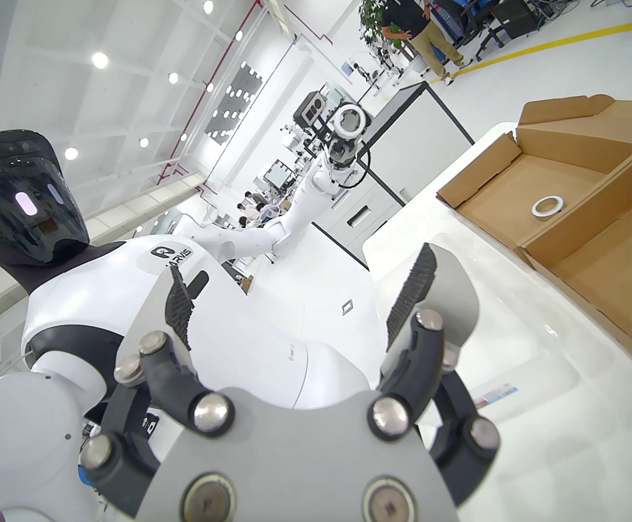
The distance from the camera to point (152, 119) is 460 cm.
The camera is separated from point (85, 77) by 312 cm.
Along the camera's viewing axis, point (154, 83) is 407 cm out.
Measured in 3D, the distance from point (256, 83) to point (258, 380) is 648 cm.
Point (420, 163) sits 98 cm from the camera.
The camera sees point (256, 83) at a depth of 530 cm.
Of point (258, 380) and point (423, 325), the one nearer the lens is point (423, 325).
From point (423, 325) to point (85, 77) it is 502 cm.
